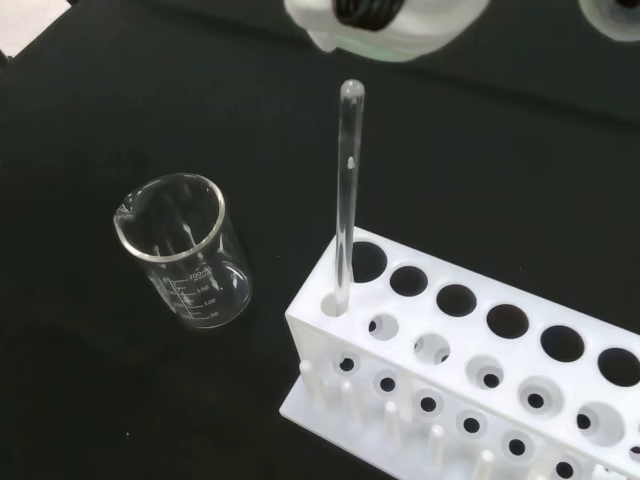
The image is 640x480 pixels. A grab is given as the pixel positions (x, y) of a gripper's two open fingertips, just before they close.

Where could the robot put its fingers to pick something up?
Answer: [[120, 271], [244, 209]]

